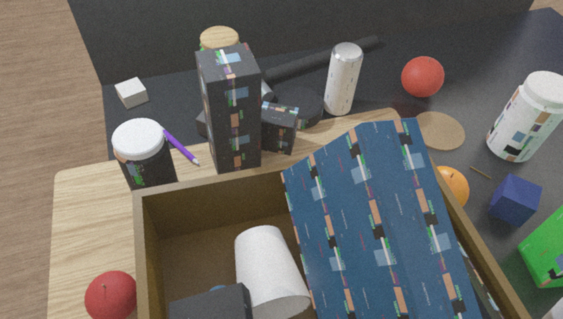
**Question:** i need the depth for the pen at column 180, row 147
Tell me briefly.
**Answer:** Looking through the camera, the pen at column 180, row 147 is about 697 millimetres away.

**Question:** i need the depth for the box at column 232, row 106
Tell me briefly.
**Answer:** Looking through the camera, the box at column 232, row 106 is about 550 millimetres away.

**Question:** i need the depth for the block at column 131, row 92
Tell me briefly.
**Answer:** Looking through the camera, the block at column 131, row 92 is about 751 millimetres away.

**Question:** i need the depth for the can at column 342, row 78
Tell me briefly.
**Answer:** Looking through the camera, the can at column 342, row 78 is about 699 millimetres away.

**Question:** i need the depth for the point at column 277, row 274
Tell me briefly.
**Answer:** Looking through the camera, the point at column 277, row 274 is about 479 millimetres away.

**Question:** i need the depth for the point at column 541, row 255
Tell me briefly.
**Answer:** Looking through the camera, the point at column 541, row 255 is about 567 millimetres away.

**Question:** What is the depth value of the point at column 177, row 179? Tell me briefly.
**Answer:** The point at column 177, row 179 sits 653 millimetres from the camera.

